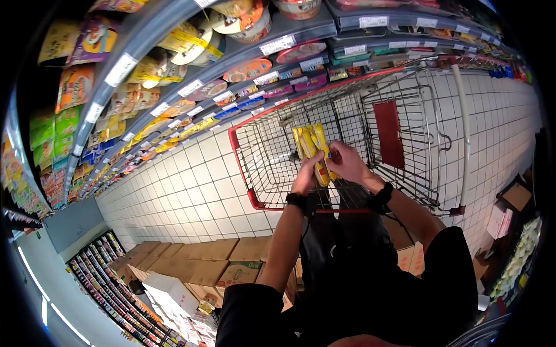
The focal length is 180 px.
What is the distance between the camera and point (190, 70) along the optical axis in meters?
0.454

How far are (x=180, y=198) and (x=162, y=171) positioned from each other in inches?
15.22

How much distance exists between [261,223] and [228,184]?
0.495 meters

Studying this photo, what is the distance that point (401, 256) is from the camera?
100.7 cm

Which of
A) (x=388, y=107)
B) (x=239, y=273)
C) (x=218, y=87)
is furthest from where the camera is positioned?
(x=239, y=273)

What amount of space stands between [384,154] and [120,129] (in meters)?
1.213

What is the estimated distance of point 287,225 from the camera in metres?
0.480

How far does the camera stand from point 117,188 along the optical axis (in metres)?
2.189

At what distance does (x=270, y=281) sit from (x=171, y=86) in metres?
0.659

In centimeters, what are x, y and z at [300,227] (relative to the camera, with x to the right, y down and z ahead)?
(7.6, 16.0, 50.2)

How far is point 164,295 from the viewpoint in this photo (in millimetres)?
1101

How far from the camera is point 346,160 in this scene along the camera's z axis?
442mm

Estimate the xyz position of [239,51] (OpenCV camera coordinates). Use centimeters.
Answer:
(-9.8, -34.3, 41.1)

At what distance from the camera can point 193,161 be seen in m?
1.687

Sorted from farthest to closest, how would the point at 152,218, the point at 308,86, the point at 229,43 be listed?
the point at 152,218 > the point at 308,86 > the point at 229,43

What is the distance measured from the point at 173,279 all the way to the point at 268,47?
6.022 ft

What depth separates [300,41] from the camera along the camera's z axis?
39.6 cm

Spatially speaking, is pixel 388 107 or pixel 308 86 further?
pixel 308 86

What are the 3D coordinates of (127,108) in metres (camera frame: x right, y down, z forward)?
(-0.471, -0.206, 0.401)

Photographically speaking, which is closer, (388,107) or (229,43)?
(229,43)

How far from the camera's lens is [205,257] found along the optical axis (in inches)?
64.81

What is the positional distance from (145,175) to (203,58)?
7.224 feet
